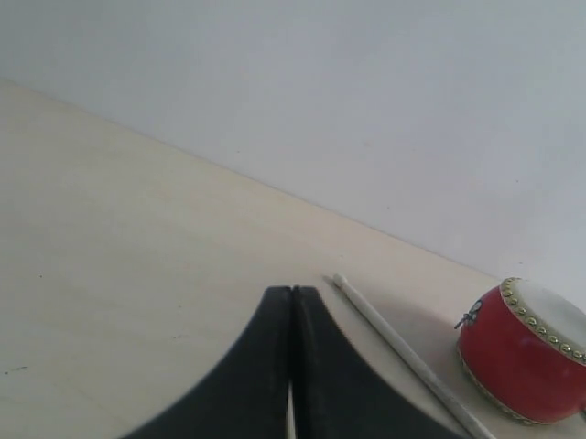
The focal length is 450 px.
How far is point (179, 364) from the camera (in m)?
0.35
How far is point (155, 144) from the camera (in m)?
0.66
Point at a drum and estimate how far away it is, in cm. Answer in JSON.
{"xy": [522, 342], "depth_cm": 44.3}
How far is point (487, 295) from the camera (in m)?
0.51
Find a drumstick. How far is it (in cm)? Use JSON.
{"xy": [472, 425], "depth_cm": 42.0}
